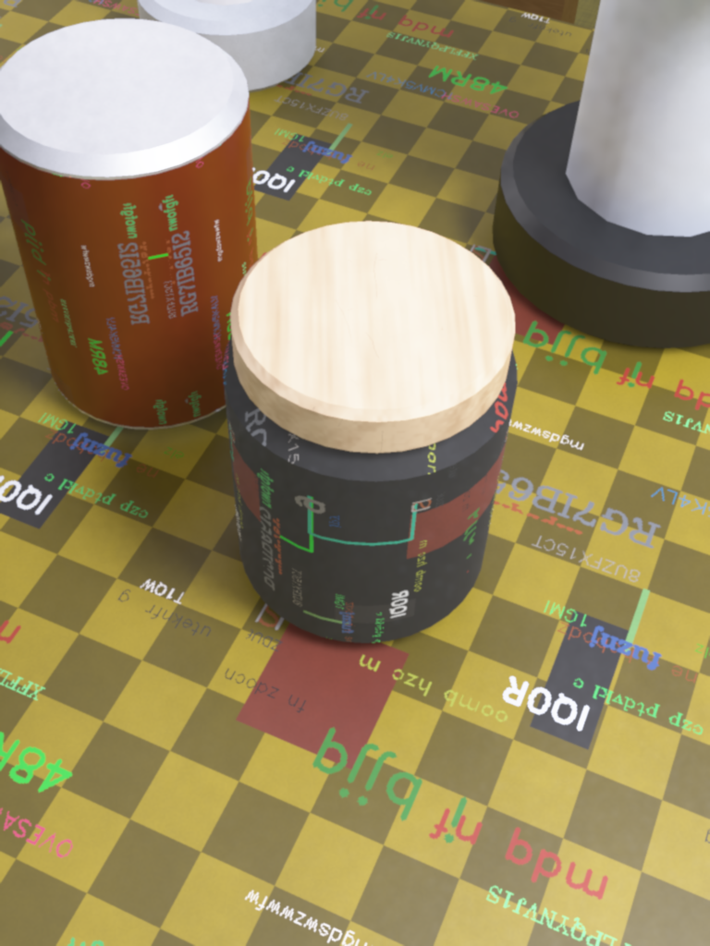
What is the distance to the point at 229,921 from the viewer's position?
11.41 inches

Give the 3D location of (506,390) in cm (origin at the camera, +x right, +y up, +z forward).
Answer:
(3.8, 2.1, 29.0)

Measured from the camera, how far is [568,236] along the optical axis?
0.402 meters

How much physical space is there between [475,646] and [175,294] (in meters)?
0.136

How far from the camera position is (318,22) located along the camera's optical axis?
21.59 inches

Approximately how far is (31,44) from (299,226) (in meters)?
0.144

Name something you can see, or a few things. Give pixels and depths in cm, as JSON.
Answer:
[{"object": "can", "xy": [130, 212], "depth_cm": 31.4}]

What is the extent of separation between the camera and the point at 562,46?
1.773 feet

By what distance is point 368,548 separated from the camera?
0.971 ft

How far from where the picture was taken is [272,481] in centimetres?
28.9

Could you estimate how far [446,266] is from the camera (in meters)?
0.292

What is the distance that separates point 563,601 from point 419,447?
10.0 cm

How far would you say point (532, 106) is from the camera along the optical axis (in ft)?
1.673

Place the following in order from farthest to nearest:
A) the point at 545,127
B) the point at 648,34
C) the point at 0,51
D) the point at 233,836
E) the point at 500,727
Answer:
the point at 0,51
the point at 545,127
the point at 648,34
the point at 500,727
the point at 233,836

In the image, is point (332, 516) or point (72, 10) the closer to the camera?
point (332, 516)

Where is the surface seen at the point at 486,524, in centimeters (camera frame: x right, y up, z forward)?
(3.7, -1.4, 32.4)

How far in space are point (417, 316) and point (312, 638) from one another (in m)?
0.109

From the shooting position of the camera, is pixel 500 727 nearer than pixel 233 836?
No
